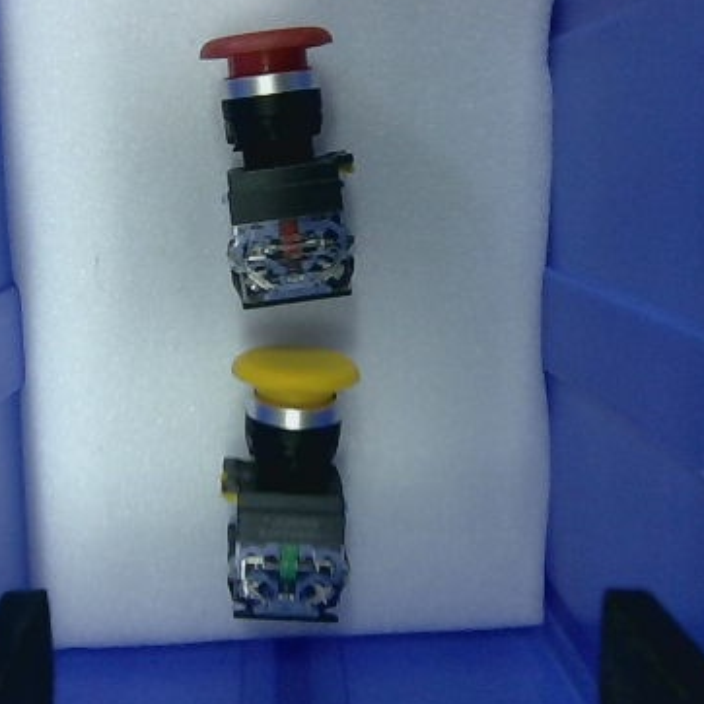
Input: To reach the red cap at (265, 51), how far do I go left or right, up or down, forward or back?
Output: 0.013 metres to the left / 0.111 metres up / 0.101 metres forward
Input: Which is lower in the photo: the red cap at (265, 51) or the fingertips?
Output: the fingertips
